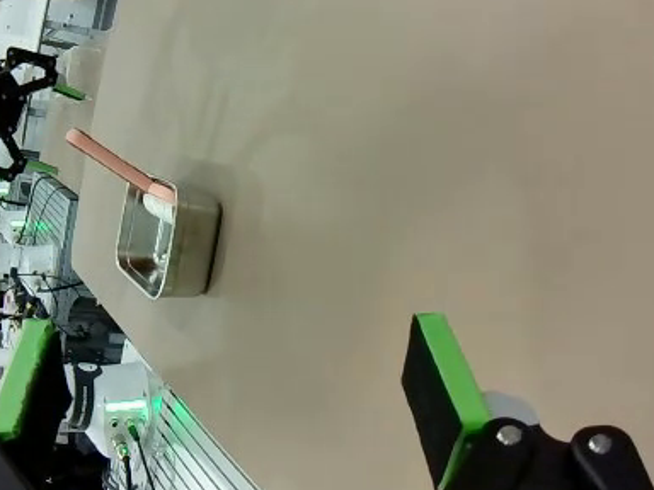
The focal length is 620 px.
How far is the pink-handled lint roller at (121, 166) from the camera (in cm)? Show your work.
True size ≈ 13.9 cm
Edges: (67, 132), (175, 201)
Size in pixels = √((175 − 67)² + (201 − 132)²) = 128 px
Distance = focal length × true size ÷ size in pixels = 620 × 13.9 ÷ 128 = 67.3 cm
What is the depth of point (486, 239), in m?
0.343
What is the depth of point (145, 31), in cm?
101.4
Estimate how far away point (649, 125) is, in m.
0.258
